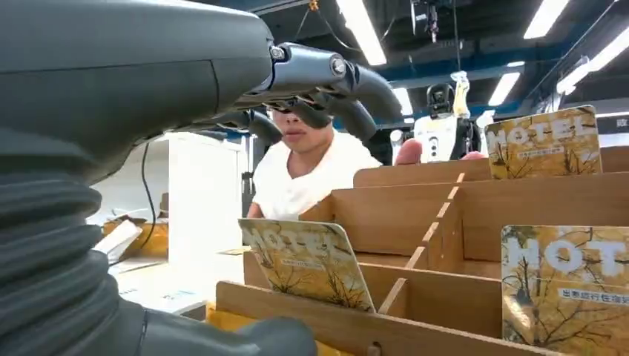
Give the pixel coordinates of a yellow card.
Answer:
(308,262)

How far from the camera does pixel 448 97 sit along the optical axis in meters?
1.89

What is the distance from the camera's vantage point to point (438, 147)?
1803mm
